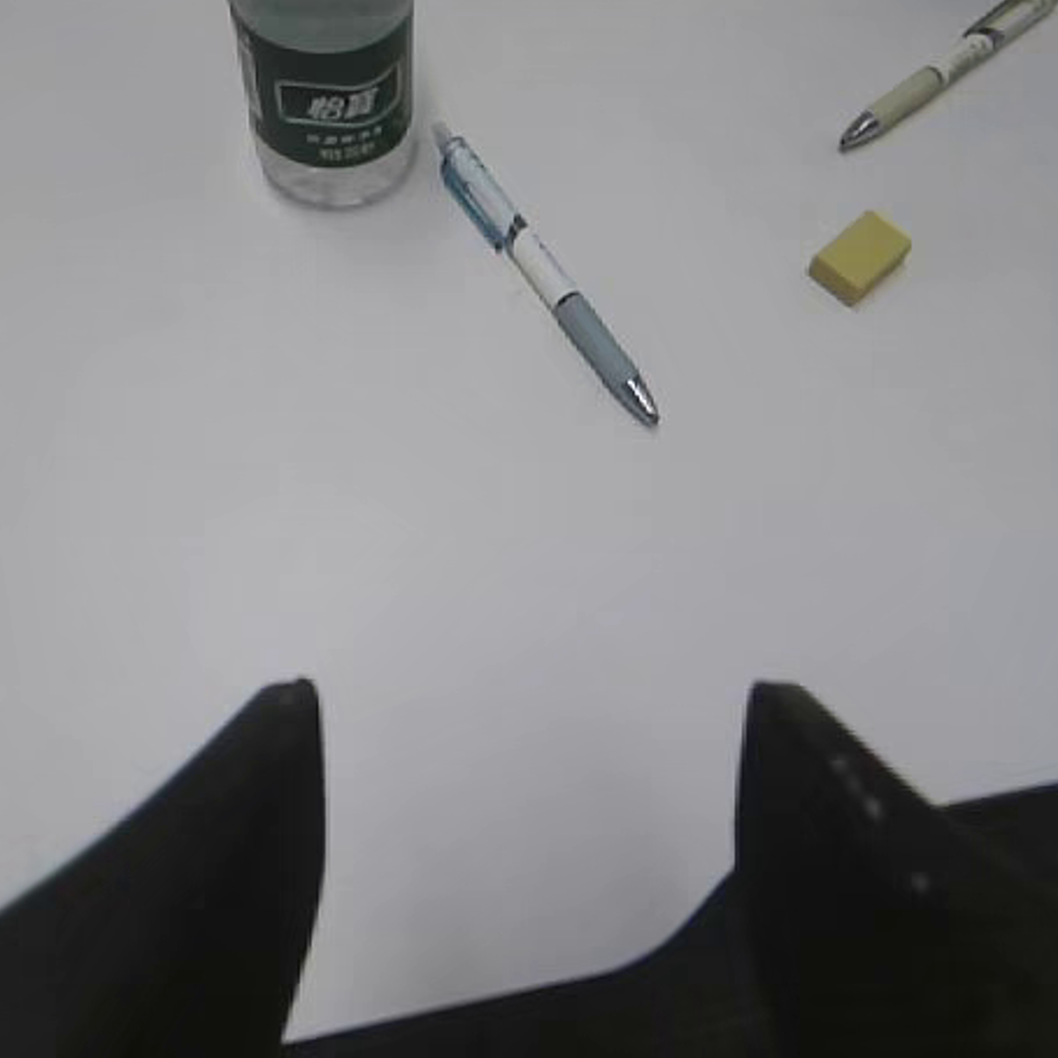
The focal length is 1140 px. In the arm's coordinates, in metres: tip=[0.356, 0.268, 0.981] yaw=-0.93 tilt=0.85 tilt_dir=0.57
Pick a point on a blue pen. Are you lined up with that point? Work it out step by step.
Blue pen: pixel (591, 342)
Going straight down, the gripper lands at: (454, 957)
Error right in the image ≈ 0.042 m
Error up in the image ≈ 0.194 m
Image right, in the arm's axes = (cos(yaw), sin(yaw)) = (cos(-0.93), sin(-0.93)) = (0.598, -0.802)
Image up, in the arm's axes = (-sin(yaw), cos(yaw)) = (0.802, 0.598)
Move = error right · image right + error up · image up = 0.042 · (0.598, -0.802) + 0.194 · (0.802, 0.598) = (0.181, 0.082) m
Target = tip + move = (0.356, 0.268) + (0.181, 0.082) = (0.537, 0.350) m
Length of the move = √(0.181² + 0.082²) = 0.199 m
Lined up (within 0.02 m)? 0.199 ≥ 0.02, so no
